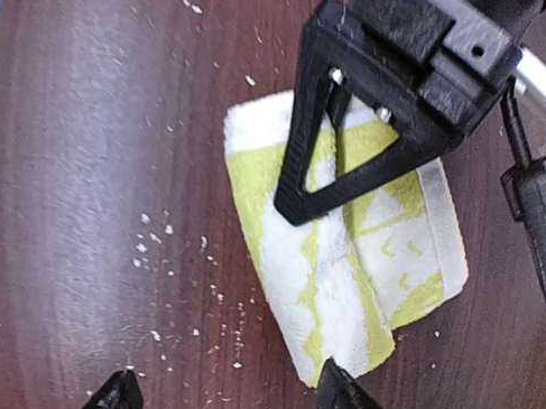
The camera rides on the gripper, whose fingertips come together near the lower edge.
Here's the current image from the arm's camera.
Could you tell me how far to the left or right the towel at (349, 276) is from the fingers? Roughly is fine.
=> 5 cm to the right
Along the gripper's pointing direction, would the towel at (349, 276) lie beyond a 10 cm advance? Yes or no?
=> No
